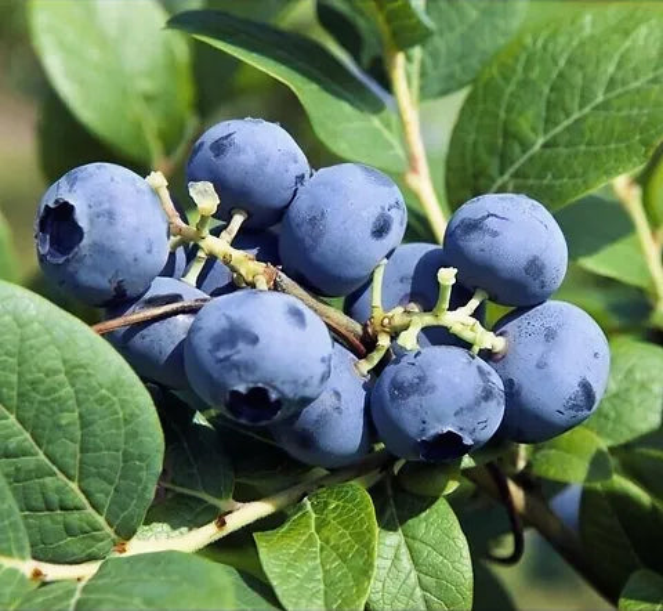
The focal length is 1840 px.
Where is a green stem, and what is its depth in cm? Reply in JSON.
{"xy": [413, 140], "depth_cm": 24.7}
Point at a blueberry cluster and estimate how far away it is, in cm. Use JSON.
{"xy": [347, 260], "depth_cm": 19.8}
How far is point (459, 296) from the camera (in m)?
0.206
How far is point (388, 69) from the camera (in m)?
0.253
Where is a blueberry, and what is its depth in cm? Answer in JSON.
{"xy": [257, 355], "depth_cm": 18.3}
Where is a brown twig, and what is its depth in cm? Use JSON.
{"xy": [542, 524], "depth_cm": 23.2}
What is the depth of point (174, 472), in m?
0.205
